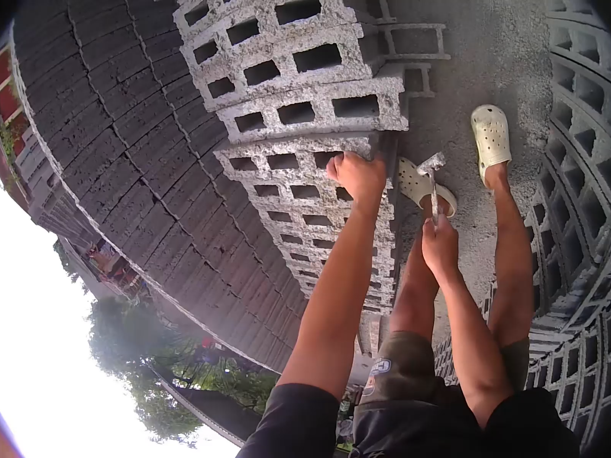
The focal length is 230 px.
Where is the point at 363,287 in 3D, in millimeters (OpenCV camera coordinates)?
(79, 81, 308)

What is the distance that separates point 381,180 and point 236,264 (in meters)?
0.769

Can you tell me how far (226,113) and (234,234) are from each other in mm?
575

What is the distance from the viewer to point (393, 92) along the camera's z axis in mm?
305

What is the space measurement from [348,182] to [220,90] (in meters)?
0.349

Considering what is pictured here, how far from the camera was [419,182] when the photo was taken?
616 millimetres

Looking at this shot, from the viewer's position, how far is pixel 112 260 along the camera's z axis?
6966mm

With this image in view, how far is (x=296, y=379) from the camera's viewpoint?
21.0 centimetres

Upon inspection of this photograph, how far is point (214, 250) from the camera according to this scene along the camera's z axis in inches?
33.65

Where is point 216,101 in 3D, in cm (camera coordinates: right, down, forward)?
(-20.6, -29.4, 45.5)

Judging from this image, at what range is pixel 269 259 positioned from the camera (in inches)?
46.99

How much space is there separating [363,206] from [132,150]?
654mm

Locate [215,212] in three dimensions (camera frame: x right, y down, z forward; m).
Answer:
(-0.337, -0.060, 0.836)

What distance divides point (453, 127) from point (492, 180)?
0.177m

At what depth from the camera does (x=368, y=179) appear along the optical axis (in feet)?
1.198

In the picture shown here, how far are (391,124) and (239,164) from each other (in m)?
0.369

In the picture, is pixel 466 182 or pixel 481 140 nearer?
pixel 481 140

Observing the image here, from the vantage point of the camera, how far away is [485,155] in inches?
17.11

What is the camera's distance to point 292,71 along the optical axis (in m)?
0.342
